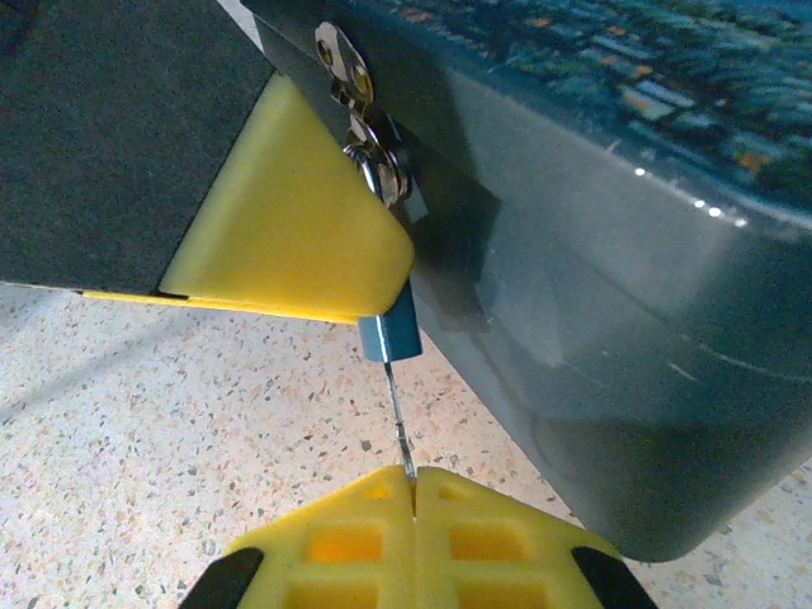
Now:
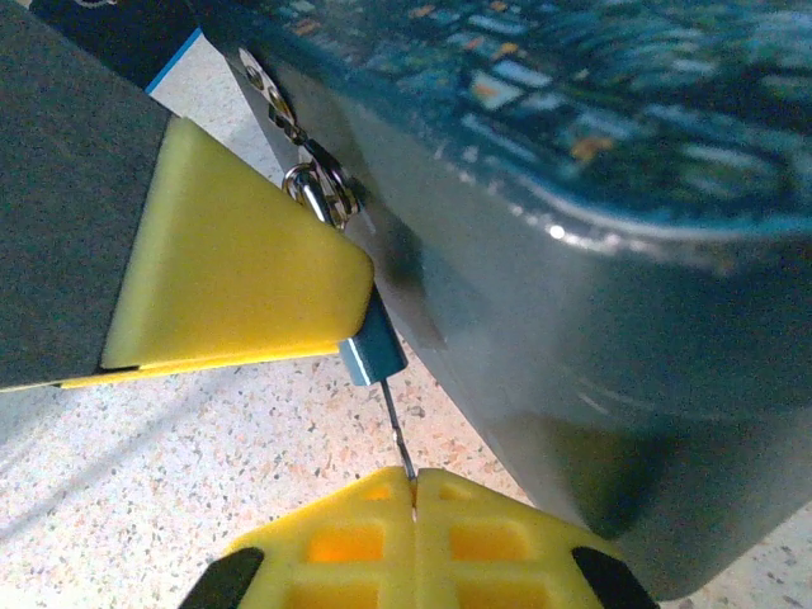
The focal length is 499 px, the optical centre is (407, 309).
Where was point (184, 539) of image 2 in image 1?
[164, 452]
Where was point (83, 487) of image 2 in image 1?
[47, 400]
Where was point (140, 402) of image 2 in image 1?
[117, 322]
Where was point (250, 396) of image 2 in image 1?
[243, 324]
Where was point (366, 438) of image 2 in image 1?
[363, 369]
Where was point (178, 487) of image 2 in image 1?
[160, 405]
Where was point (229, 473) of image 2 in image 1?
[216, 394]
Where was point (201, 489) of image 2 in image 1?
[184, 406]
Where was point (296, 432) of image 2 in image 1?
[290, 360]
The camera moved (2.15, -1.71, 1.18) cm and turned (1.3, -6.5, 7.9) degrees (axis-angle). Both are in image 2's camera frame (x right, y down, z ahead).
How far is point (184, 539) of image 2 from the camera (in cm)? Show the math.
Match in image 1: (164, 452)
Lens distortion: small
With the camera's turn undone = (164, 452) rotated by (-1.3, 6.5, -7.9) degrees = (250, 485)
Parallax in x = 250 - 184 = 66 px
Pixels from centre = 250 - 407 = -157 px
Depth = (focal length * move right - pixels from centre * move ahead) / parallax = (499 * 2.15 - (-157) * 1.18) / 66 = (1072.85 - (-185.26)) / 66 = 1258.11 / 66 = 19.1 cm
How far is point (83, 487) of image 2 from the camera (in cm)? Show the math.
Match in image 1: (47, 400)
Lens distortion: small
With the camera's turn undone = (47, 400) rotated by (-1.3, 6.5, -7.9) degrees = (140, 447)
Parallax in x = 140 - 83 = 57 px
Pixels from centre = 140 - 407 = -267 px
Depth = (focal length * move right - pixels from centre * move ahead) / parallax = (499 * 2.15 - (-267) * 1.18) / 57 = (1072.85 - (-315.06)) / 57 = 1387.91 / 57 = 24.3 cm
